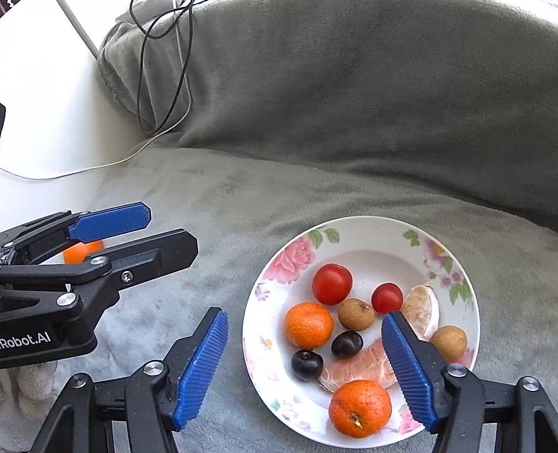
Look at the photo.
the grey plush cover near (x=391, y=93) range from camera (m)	0.198
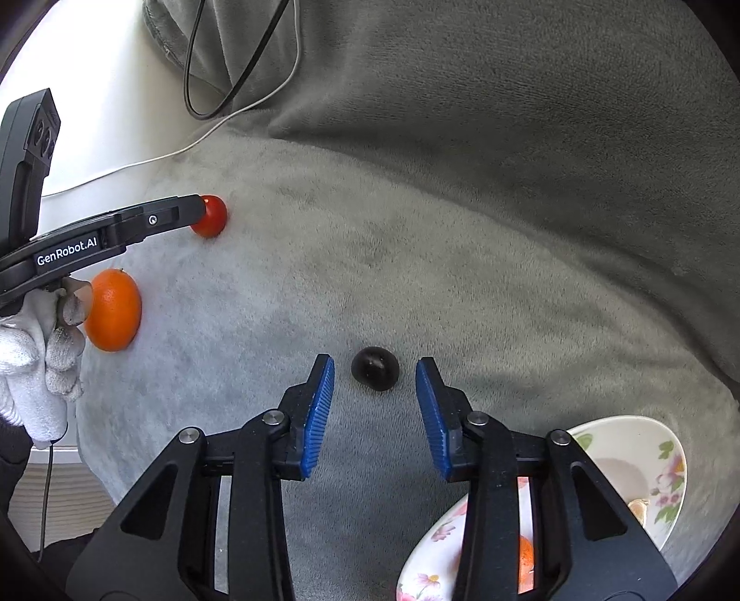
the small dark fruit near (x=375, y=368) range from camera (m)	0.126
